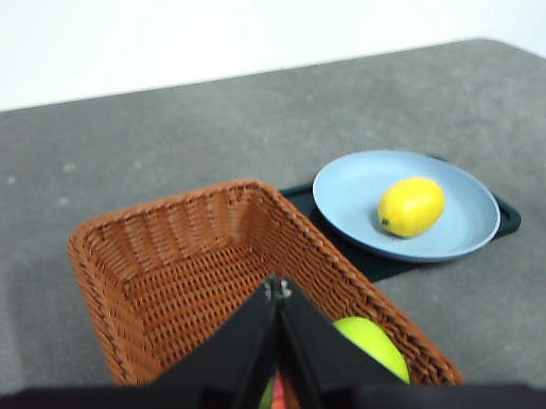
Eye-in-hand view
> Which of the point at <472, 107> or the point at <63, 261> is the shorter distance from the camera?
the point at <63, 261>
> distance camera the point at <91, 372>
376 mm
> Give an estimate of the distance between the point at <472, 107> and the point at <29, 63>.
692 mm
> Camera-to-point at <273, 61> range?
883 mm
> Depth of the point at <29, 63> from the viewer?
691 mm
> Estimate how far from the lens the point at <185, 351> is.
386 mm
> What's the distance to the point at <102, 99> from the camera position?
758 mm
